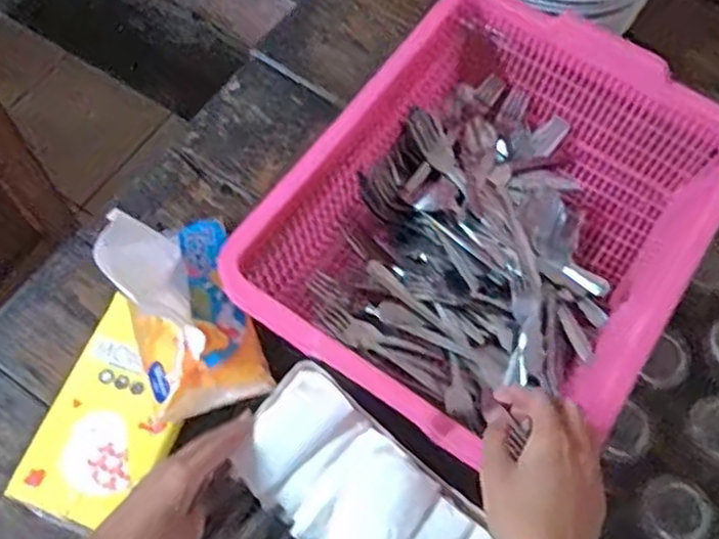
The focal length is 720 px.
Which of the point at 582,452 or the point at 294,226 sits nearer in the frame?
the point at 582,452

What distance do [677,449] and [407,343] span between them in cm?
22.9

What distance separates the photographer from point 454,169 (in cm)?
68.5

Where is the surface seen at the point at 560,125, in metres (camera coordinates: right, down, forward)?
(0.201, -0.144, 0.723)

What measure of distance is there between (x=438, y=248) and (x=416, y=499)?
226 millimetres

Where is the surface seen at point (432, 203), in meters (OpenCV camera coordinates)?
(0.068, -0.062, 0.670)

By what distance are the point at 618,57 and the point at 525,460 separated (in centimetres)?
42.3

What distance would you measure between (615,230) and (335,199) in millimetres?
272

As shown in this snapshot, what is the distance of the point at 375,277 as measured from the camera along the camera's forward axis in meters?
0.634

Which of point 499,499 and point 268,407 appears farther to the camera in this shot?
point 268,407

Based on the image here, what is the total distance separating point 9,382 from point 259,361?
0.726ft

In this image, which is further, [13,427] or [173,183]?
[173,183]

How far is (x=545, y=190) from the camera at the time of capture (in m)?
0.666

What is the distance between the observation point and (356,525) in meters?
0.523

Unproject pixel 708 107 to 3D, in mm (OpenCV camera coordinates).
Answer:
(309, -143, 640)

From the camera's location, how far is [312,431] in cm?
55.6

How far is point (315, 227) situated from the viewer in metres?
0.653

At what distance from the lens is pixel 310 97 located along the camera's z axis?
2.509 feet

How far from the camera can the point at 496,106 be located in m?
0.735

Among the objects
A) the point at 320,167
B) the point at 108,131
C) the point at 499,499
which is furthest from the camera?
the point at 108,131

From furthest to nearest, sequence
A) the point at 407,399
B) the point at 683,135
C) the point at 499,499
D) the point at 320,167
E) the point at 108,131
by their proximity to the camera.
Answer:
the point at 108,131
the point at 683,135
the point at 320,167
the point at 407,399
the point at 499,499

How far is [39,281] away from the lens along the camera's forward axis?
66.8 cm

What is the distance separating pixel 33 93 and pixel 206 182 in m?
1.083
